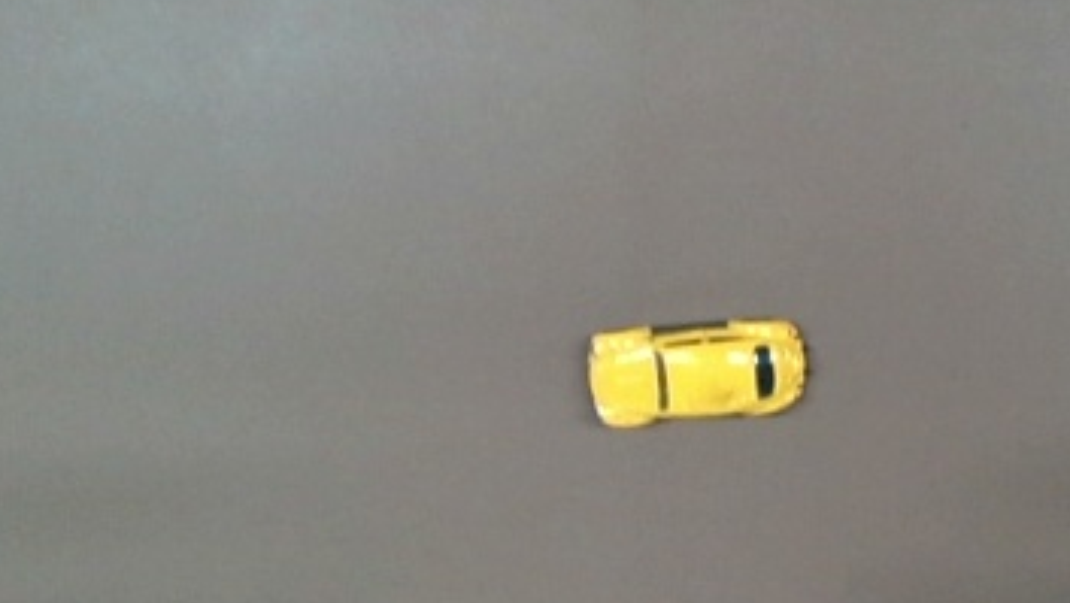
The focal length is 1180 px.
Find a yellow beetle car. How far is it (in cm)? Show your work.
Pixel: (722, 368)
Edge pixels: (589, 381), (807, 361)
Apparent size = sqrt((807 - 589)^2 + (381 - 361)^2) = 219 px
True size ≈ 10.6 cm
Distance from the camera = focal length * true size / apparent size = 1180 * 10.6 / 219 = 57.1 cm
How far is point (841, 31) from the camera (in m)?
0.57
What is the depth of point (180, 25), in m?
0.58
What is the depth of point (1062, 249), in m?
0.58
